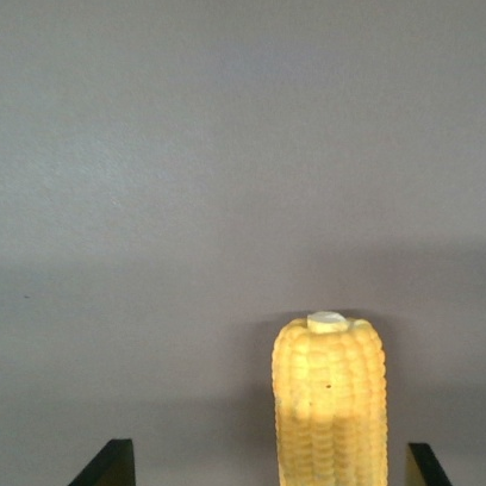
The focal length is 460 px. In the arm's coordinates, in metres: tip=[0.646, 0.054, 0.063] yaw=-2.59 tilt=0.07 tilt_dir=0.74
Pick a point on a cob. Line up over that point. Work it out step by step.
Cob: pixel (329, 372)
Where the gripper would land: (280, 427)
Offset right in the image ≈ 0.020 m
Offset up in the image ≈ 0.025 m
Image right, in the arm's axes = (cos(yaw), sin(yaw)) = (cos(-2.59), sin(-2.59)) = (-0.852, -0.524)
Image up, in the arm's axes = (-sin(yaw), cos(yaw)) = (0.524, -0.852)
Move = offset right × image right + offset up × image up = 0.020 × (-0.852, -0.524) + 0.025 × (0.524, -0.852) = (-0.004, -0.032) m
New position = tip + move = (0.646, 0.054) + (-0.004, -0.032) = (0.642, 0.022) m
Length of the move = √((-0.004)² + (-0.032)²) = 0.032 m
Lined up to begin with (within 0.02 m)? 0.032 ≥ 0.02, so no
